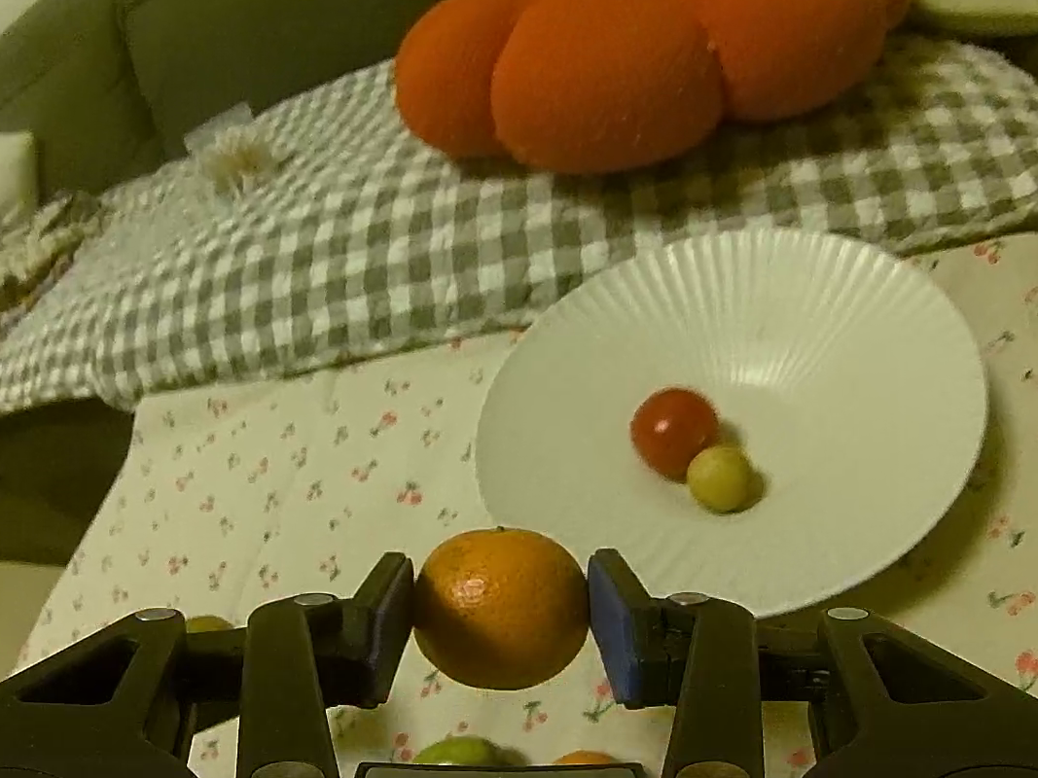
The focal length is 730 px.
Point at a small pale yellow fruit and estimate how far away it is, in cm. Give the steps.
Pixel: (721, 477)
Edges: (697, 504), (749, 459)
Size in pixels = sqrt((749 - 697)^2 + (504 - 459)^2) = 69 px
Real size ≈ 2.7 cm
Depth = focal length * real size / size in pixels = 730 * 2.7 / 69 = 28.6 cm
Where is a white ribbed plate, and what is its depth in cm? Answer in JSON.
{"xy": [842, 325], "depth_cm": 29.7}
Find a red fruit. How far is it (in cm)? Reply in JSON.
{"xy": [672, 432], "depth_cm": 28.5}
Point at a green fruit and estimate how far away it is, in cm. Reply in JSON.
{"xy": [456, 750], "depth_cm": 22.5}
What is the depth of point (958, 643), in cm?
20.1
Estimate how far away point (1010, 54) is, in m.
0.419
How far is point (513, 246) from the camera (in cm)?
41.3
